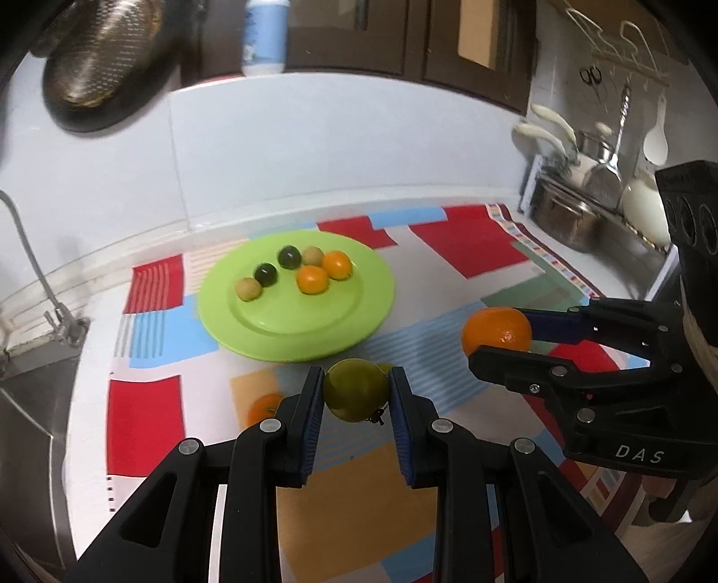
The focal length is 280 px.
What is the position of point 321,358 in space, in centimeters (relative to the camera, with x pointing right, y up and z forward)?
(-3.1, -4.9, 24.3)

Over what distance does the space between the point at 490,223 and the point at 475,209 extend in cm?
4.3

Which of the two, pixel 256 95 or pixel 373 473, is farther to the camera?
pixel 256 95

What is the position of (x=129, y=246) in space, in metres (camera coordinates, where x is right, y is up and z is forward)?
(-0.331, 0.084, 0.296)

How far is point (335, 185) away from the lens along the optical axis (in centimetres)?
39.6

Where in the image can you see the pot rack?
(579, 197)

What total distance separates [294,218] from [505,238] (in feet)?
1.25

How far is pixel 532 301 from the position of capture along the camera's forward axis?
1.075 feet

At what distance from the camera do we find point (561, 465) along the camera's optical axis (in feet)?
0.53

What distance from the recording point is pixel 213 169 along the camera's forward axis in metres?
0.30

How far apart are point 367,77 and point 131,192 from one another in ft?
1.19

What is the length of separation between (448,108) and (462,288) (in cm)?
31.7

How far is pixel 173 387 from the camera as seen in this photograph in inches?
8.09

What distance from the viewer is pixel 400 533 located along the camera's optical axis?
136 mm

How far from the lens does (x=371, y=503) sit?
15.4 centimetres

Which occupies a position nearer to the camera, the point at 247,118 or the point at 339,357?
the point at 339,357

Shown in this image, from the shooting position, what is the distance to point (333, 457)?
180 millimetres

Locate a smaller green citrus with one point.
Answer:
(356,389)

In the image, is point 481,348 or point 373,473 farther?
point 373,473
